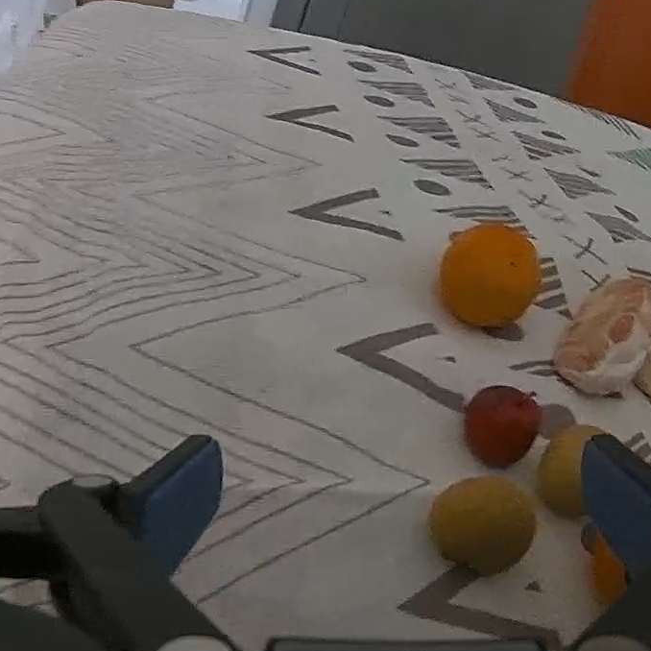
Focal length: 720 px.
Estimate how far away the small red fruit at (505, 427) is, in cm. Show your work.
Real size ≈ 2.4 cm
Endpoints: (462, 427), (541, 427)
Size in the image = 541 − 462 = 79 px
Distance from the camera = focal length × real size ÷ size in the image = 720 × 2.4 ÷ 79 = 21.9 cm
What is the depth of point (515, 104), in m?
0.49
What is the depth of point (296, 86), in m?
0.39
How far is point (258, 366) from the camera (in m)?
0.21
